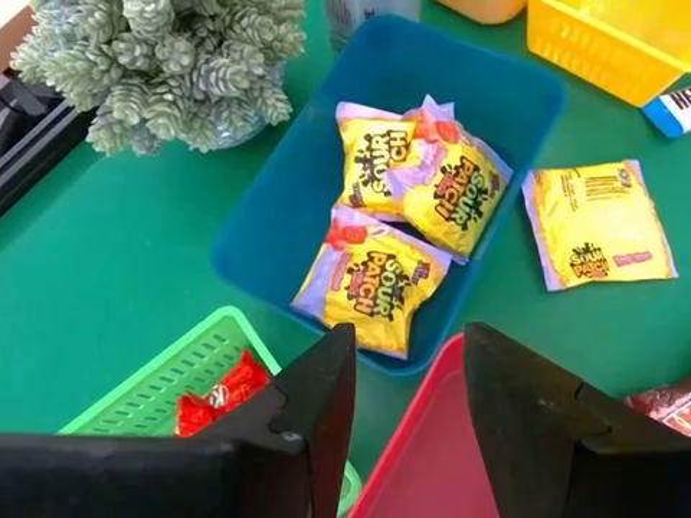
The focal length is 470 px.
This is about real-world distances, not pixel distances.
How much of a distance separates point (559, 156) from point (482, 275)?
9.9cm

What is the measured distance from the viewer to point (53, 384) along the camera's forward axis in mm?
296

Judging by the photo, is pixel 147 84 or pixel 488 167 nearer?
pixel 147 84

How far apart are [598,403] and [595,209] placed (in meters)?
0.252

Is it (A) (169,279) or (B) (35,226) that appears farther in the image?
(B) (35,226)

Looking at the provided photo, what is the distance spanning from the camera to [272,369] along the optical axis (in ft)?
0.741

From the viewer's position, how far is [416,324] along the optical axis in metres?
0.279

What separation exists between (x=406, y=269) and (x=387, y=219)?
38 millimetres

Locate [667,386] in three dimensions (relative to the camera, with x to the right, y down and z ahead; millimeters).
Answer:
(180, 71, 255)

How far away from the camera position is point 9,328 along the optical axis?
31.1 centimetres

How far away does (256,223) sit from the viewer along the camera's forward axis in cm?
26.6

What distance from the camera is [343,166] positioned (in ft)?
1.018

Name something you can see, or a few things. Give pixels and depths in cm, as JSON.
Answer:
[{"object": "blue bin", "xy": [262, 216], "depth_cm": 27.0}, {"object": "green bin", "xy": [160, 389], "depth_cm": 24.9}]

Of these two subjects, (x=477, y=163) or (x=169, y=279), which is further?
(x=169, y=279)

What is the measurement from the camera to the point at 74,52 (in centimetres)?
22.5

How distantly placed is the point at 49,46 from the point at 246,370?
195 mm

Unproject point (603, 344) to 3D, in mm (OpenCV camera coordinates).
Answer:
(150, 50, 267)

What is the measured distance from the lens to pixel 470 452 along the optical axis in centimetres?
25.5
